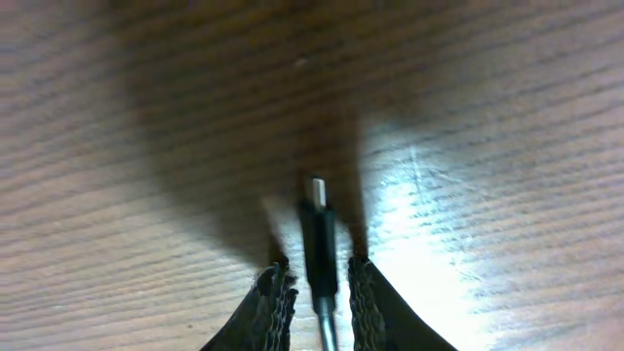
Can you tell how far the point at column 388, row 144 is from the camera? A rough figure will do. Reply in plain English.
The point at column 388, row 144 lies at roughly 8 centimeters from the camera.
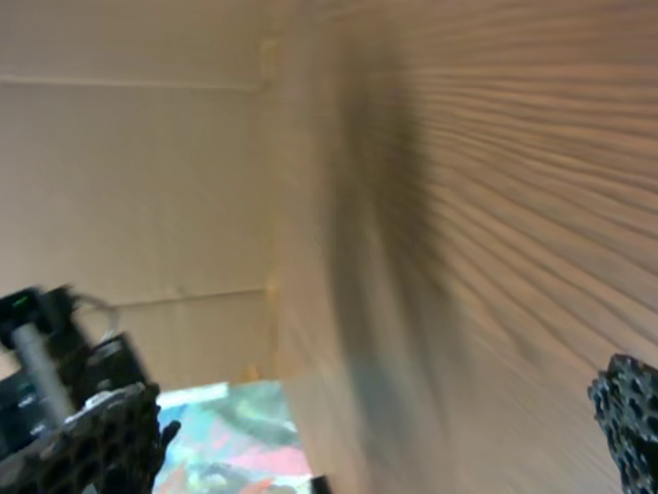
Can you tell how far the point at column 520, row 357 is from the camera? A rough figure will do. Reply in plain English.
The point at column 520, row 357 lies at roughly 21 centimeters from the camera.
